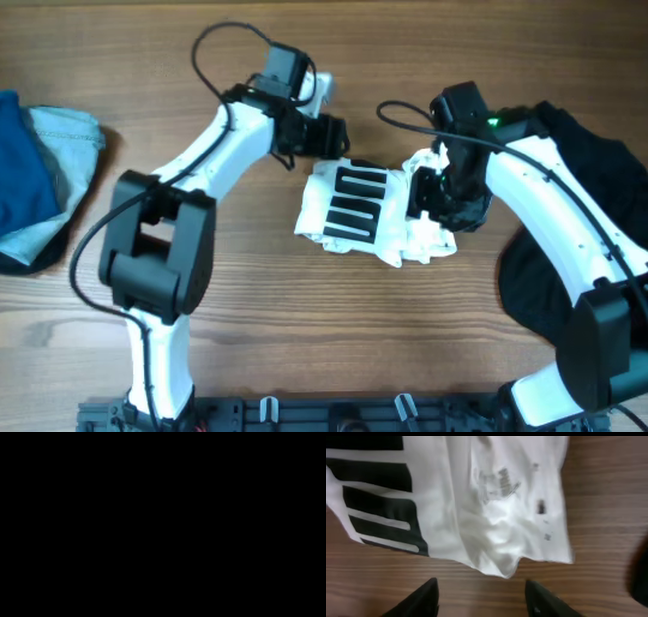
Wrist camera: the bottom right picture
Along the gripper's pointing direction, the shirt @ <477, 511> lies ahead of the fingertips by 0.080 m.
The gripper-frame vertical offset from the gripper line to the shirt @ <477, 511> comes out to 0.017 m up.
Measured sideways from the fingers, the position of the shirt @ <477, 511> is 0.008 m to the left.
